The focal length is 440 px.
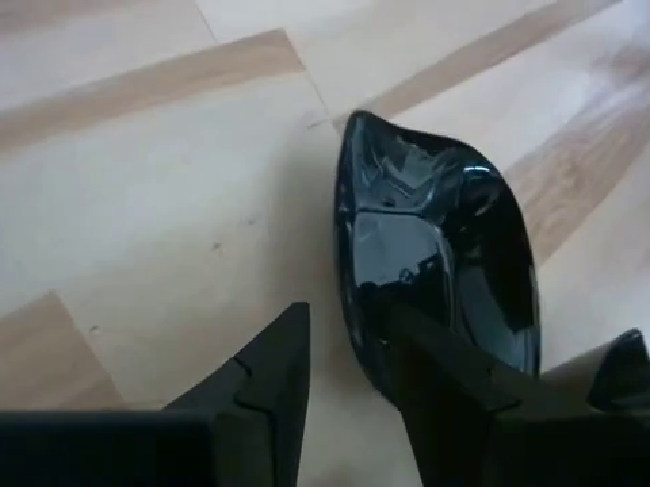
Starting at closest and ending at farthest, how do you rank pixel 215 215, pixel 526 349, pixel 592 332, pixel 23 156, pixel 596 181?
pixel 23 156 < pixel 215 215 < pixel 526 349 < pixel 592 332 < pixel 596 181

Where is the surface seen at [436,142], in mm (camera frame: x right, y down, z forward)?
(36, -33, 146)

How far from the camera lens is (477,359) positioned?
0.076 m

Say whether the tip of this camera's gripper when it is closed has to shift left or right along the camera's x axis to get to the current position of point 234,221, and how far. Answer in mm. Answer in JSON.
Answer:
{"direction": "left", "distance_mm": 33}

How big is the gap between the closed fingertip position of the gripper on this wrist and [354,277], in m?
0.019

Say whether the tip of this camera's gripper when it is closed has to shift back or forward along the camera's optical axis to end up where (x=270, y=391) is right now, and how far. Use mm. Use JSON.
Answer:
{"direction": "back", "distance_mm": 46}

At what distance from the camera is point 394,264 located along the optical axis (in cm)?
13.4

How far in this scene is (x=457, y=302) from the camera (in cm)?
14.4

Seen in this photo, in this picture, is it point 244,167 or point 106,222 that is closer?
point 106,222

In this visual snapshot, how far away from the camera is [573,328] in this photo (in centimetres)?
20.4

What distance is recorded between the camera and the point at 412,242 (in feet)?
0.454

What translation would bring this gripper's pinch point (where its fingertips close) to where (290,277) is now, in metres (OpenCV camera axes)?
(-0.016, -0.008, 0.028)

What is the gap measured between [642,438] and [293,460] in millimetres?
58

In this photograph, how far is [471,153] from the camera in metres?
0.152

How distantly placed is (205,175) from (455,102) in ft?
0.392

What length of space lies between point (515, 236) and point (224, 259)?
0.101 metres

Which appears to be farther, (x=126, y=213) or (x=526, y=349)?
(x=526, y=349)

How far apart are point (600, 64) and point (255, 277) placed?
25.6 centimetres

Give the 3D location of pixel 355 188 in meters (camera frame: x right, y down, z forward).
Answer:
(0.009, -0.016, 0.130)

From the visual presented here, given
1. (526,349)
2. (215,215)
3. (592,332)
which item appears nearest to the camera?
(215,215)

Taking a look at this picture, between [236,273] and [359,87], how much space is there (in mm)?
87

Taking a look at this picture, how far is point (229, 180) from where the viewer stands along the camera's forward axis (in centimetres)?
13.3

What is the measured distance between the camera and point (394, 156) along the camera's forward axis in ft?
0.454

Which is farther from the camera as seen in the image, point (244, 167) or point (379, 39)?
point (379, 39)

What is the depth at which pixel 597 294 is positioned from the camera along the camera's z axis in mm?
219

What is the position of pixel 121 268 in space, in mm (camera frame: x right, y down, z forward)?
(-54, 7, 113)

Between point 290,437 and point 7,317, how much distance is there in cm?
7.4
